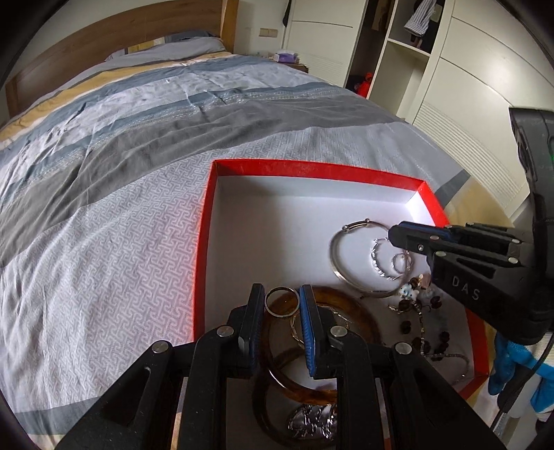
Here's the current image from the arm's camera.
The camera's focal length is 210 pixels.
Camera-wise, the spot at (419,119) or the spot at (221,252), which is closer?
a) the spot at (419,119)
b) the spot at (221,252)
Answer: b)
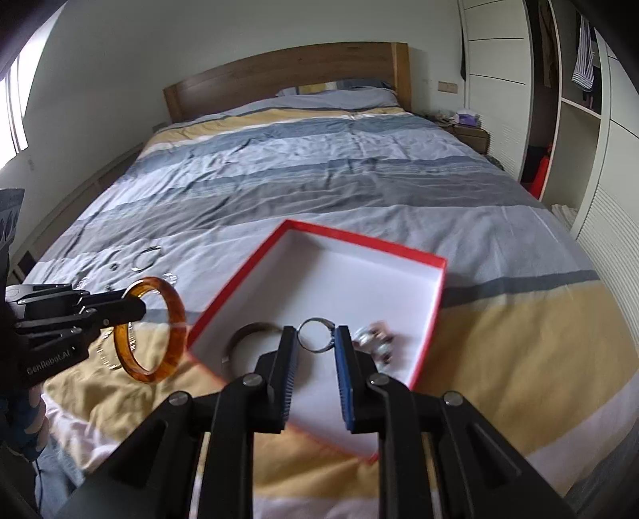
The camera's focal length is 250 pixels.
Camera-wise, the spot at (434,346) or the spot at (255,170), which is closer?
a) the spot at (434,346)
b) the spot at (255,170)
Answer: a)
